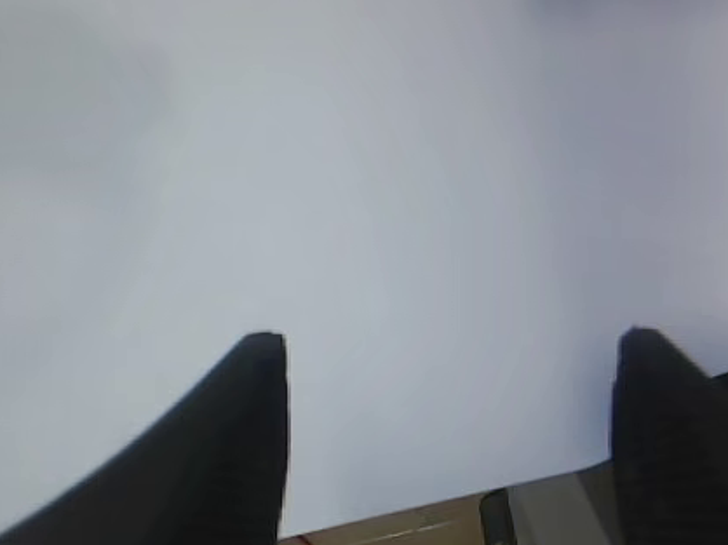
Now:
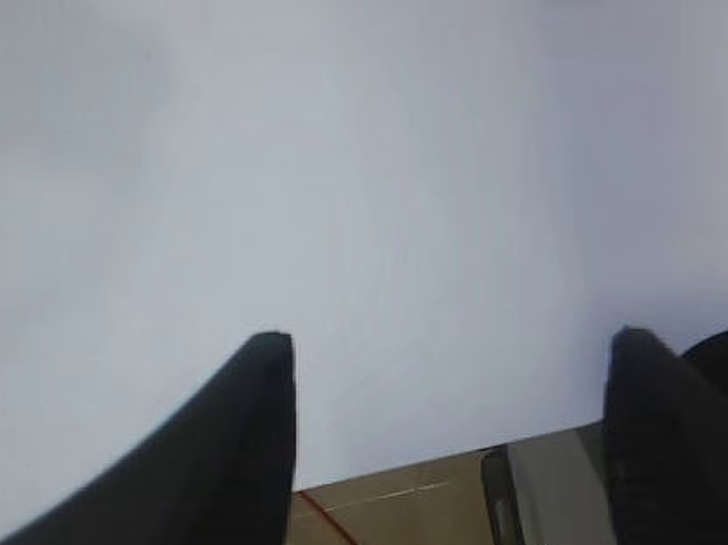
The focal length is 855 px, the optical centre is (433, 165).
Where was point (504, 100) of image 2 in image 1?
[502, 142]
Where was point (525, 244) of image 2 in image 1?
[523, 285]
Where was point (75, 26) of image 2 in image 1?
[83, 70]
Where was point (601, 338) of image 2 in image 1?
[599, 379]
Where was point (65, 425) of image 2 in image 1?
[64, 465]
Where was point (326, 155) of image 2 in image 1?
[327, 196]
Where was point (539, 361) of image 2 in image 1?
[537, 402]
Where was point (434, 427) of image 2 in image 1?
[432, 468]
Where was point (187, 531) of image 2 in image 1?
on the gripper
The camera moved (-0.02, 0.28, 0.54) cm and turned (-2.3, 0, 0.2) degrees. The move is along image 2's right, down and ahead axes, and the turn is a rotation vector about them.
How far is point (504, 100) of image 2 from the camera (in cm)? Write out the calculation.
In image 1: (502, 142)
Lens distortion: small
Corrected for the turn = (502, 142) rotated by (2.3, 0, -0.2) degrees = (502, 107)
Disparity in y = 107 - 100 = 7 px, too small to triangulate
Estimated depth ~ 31.7 cm
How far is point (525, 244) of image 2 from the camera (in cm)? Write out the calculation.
In image 1: (523, 285)
Lens distortion: small
Corrected for the turn = (523, 285) rotated by (2.3, 0, -0.2) degrees = (523, 250)
Disparity in y = 250 - 244 = 6 px, too small to triangulate
Estimated depth ~ 32.3 cm
